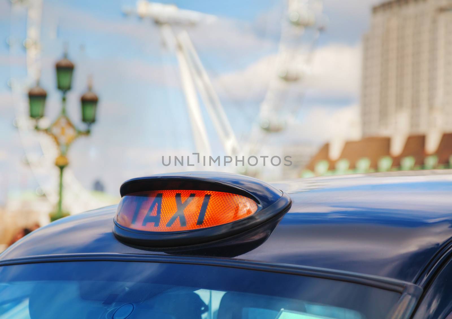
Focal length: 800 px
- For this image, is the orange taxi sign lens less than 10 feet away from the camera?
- Yes
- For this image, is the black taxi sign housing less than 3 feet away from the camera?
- No
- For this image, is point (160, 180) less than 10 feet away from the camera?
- Yes
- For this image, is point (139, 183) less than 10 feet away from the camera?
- Yes
